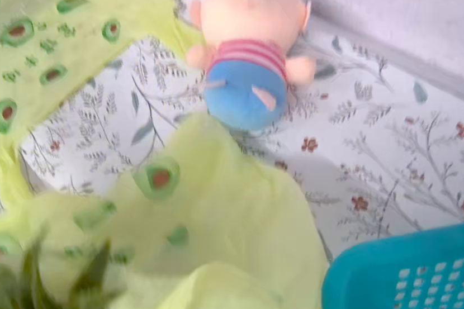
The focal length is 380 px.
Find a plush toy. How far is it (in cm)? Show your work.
Pixel: (249, 17)
Opposite edges: (186, 59), (288, 50)
Size in pixels = sqrt((288 - 186)**2 + (59 - 50)**2) = 102 px
Physical size ~ 11.5 cm
Depth = focal length * physical size / size in pixels = 380 * 11.5 / 102 = 42.8 cm
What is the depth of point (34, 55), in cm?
57.5
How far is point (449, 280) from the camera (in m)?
0.240
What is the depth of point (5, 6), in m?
0.626
